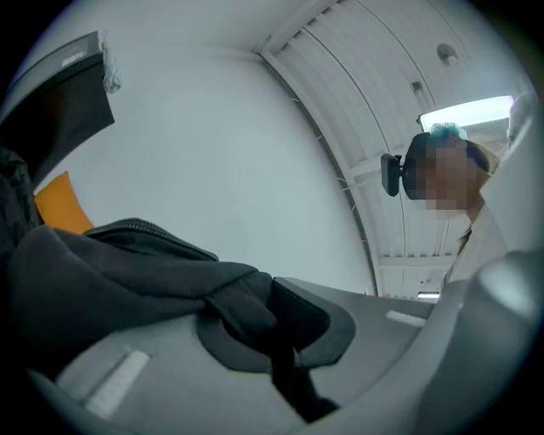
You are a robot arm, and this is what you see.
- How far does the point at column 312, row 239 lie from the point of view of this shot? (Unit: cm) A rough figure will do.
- ~115 centimeters
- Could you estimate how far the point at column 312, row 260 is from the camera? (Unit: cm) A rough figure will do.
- ~112 centimeters
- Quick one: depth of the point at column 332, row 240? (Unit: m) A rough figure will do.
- ~1.39 meters
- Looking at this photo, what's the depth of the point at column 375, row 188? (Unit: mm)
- ~1528 millimeters
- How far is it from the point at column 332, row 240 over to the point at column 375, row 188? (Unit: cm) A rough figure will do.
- ~104 centimeters
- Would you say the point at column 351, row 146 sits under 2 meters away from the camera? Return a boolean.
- True
